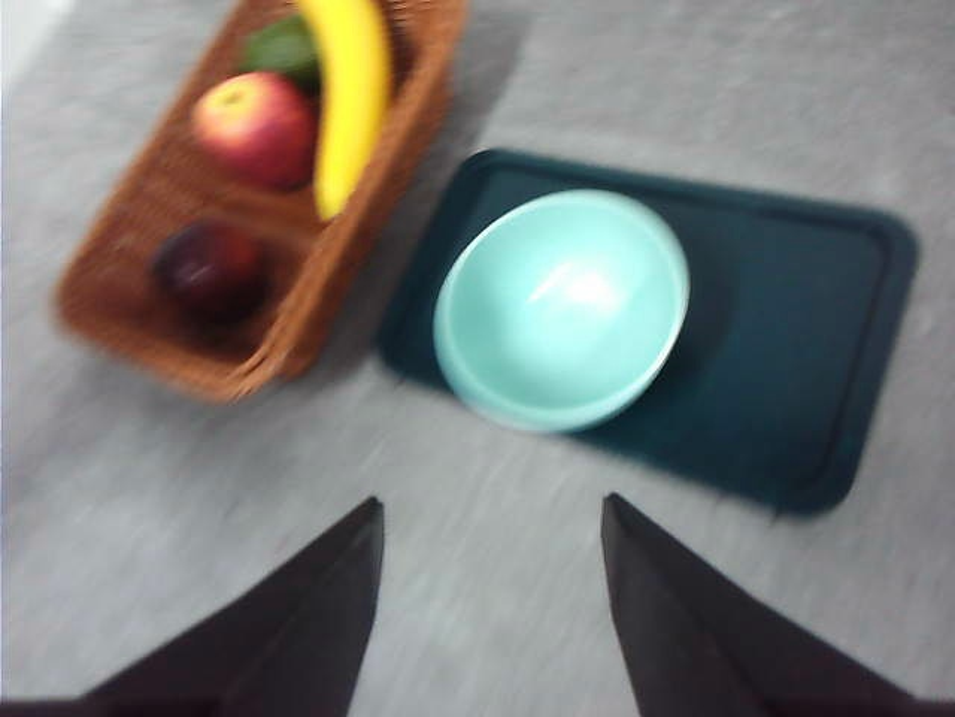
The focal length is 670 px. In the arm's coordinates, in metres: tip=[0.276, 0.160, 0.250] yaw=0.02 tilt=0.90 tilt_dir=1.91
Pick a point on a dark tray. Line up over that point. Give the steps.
Dark tray: pixel (806, 299)
Spot straight below the gripper: (664, 629)
Offset right in the picture ≈ 0.089 m
Offset up in the picture ≈ 0.154 m
Picture right, in the arm's axes = (cos(yaw), sin(yaw)) = (cos(0.02), sin(0.02)) = (1.000, 0.020)
Picture up, in the arm's axes = (-sin(yaw), cos(yaw)) = (-0.020, 1.000)
Move = offset right × picture right + offset up × picture up = 0.089 × (1.000, 0.020) + 0.154 × (-0.020, 1.000) = (0.086, 0.156) m
Goal = tip + move = (0.276, 0.160) + (0.086, 0.156) = (0.362, 0.316) m
Distance to move = √(0.086² + 0.156²) = 0.178 m
Lined up already (within 0.02 m)? 0.178 ≥ 0.02, so no
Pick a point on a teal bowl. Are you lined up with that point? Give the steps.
Teal bowl: pixel (566, 306)
Spot straight below the gripper: (664, 629)
Offset right in the picture ≈ -0.034 m
Offset up in the picture ≈ 0.169 m
Picture right, in the arm's axes = (cos(yaw), sin(yaw)) = (cos(0.02), sin(0.02)) = (1.000, 0.020)
Picture up, in the arm's axes = (-sin(yaw), cos(yaw)) = (-0.020, 1.000)
Move = offset right × picture right + offset up × picture up = -0.034 × (1.000, 0.020) + 0.169 × (-0.020, 1.000) = (-0.037, 0.168) m
Goal = tip + move = (0.276, 0.160) + (-0.037, 0.168) = (0.239, 0.328) m
Distance to move = √((-0.037)² + 0.168²) = 0.172 m
Lined up (within 0.02 m)? 0.172 ≥ 0.02, so no
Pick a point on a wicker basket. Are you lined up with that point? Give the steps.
Wicker basket: pixel (112, 314)
Spot straight below the gripper: (664, 629)
Offset right in the picture ≈ -0.330 m
Offset up in the picture ≈ 0.198 m
Picture right, in the arm's axes = (cos(yaw), sin(yaw)) = (cos(0.02), sin(0.02)) = (1.000, 0.020)
Picture up, in the arm's axes = (-sin(yaw), cos(yaw)) = (-0.020, 1.000)
Move = offset right × picture right + offset up × picture up = -0.330 × (1.000, 0.020) + 0.198 × (-0.020, 1.000) = (-0.334, 0.191) m
Goal = tip + move = (0.276, 0.160) + (-0.334, 0.191) = (-0.058, 0.351) m
Distance to move = √((-0.334)² + 0.191²) = 0.385 m
Lined up (within 0.02 m)? 0.385 ≥ 0.02, so no
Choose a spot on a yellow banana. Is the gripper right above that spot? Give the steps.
Yellow banana: pixel (346, 90)
Spot straight below the gripper: (664, 629)
Offset right in the picture ≈ -0.146 m
Offset up in the picture ≈ 0.305 m
Picture right, in the arm's axes = (cos(yaw), sin(yaw)) = (cos(0.02), sin(0.02)) = (1.000, 0.020)
Picture up, in the arm's axes = (-sin(yaw), cos(yaw)) = (-0.020, 1.000)
Move = offset right × picture right + offset up × picture up = -0.146 × (1.000, 0.020) + 0.305 × (-0.020, 1.000) = (-0.152, 0.302) m
Goal = tip + move = (0.276, 0.160) + (-0.152, 0.302) = (0.124, 0.462) m
Distance to move = √((-0.152)² + 0.302²) = 0.338 m
Lined up (within 0.02 m)? 0.338 ≥ 0.02, so no
